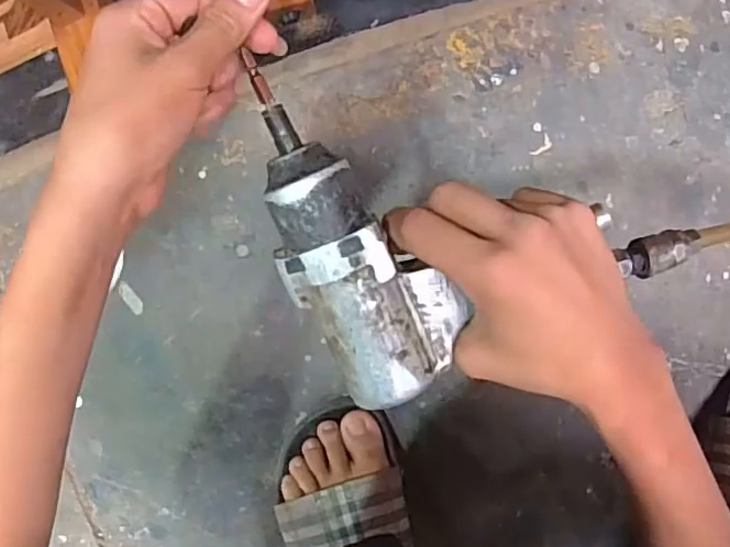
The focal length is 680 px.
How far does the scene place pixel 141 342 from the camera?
1.826 feet

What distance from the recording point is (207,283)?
55.4 centimetres

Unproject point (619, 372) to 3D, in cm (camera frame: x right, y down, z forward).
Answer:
(11.9, 4.3, 29.7)

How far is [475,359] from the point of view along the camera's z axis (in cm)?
32.2

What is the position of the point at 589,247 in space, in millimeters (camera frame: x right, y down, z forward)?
(106, -13, 307)

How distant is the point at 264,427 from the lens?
566mm

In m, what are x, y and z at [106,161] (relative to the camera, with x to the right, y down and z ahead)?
(-0.100, -0.046, 0.252)

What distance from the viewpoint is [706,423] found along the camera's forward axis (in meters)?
0.54

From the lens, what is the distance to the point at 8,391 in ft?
0.84

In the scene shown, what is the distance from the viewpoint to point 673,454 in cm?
30.3

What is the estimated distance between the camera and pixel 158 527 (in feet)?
1.87

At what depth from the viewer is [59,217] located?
0.818 feet
